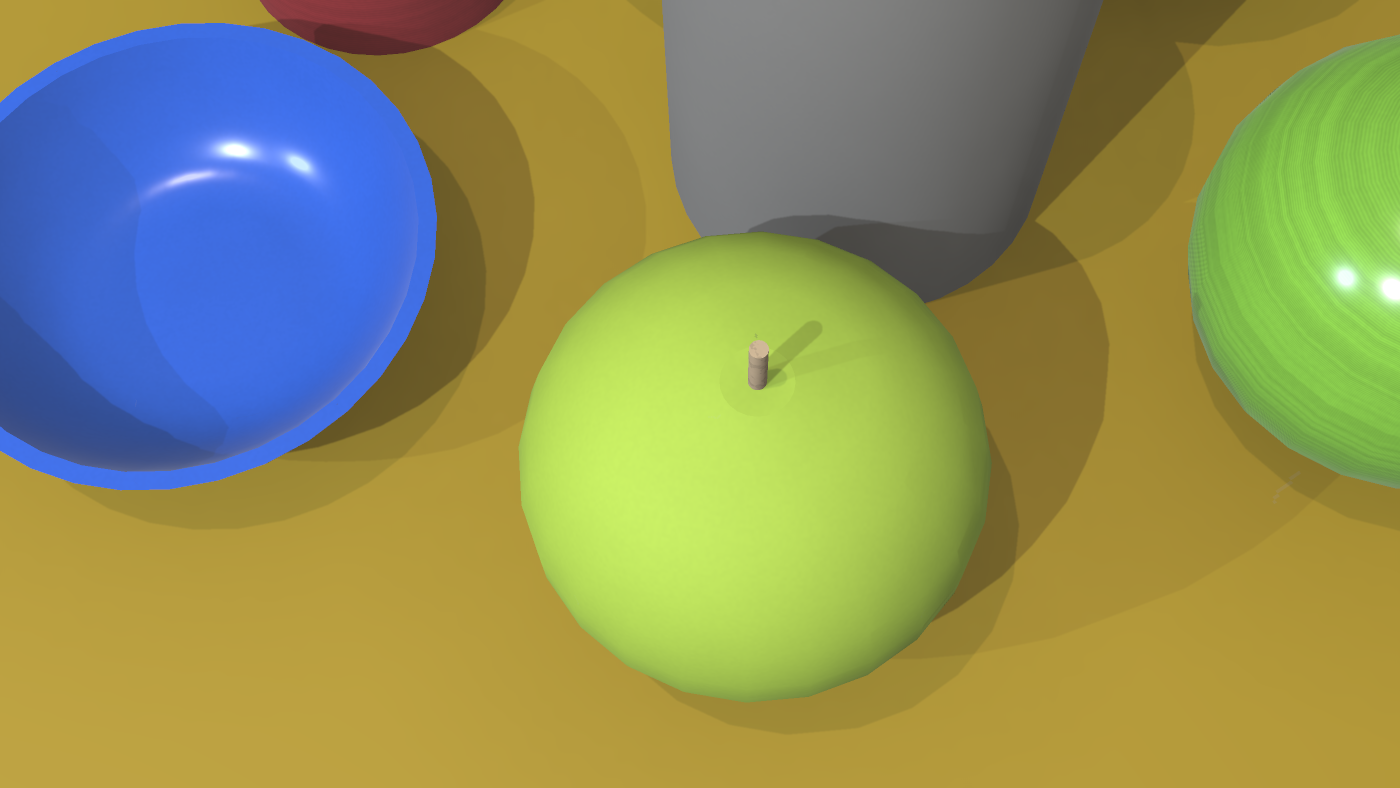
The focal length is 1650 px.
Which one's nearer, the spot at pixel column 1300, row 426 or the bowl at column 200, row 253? The spot at pixel column 1300, row 426
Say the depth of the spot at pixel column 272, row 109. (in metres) 0.291 meters
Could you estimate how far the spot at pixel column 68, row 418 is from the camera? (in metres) 0.271 meters
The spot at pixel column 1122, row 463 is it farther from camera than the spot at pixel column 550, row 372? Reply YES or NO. YES
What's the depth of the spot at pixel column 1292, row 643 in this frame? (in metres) 0.264 meters
